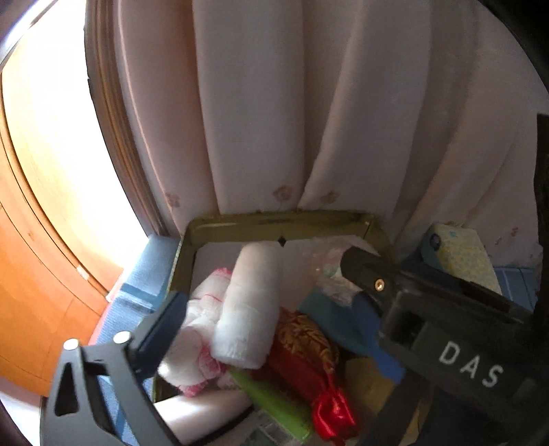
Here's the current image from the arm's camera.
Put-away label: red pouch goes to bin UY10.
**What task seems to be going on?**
The gripper seems to be picking an item out of, or placing one into, a container of mixed objects.

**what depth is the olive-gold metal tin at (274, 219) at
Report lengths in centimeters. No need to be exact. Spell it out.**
Twenty-one centimetres

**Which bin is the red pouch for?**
The red pouch is for bin UY10.

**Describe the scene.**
A black gripper reaches over an open olive-gold container filled with mixed items, including a white cylindrical object, a red pouch and something pink and white. The container rests on a blue patterned surface in front of a pale pink curtain. Orange-brown wood and a bright area are visible on the left.

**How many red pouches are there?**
There is one red pouch.

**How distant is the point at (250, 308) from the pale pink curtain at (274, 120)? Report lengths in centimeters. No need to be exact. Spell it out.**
Thirteen centimetres

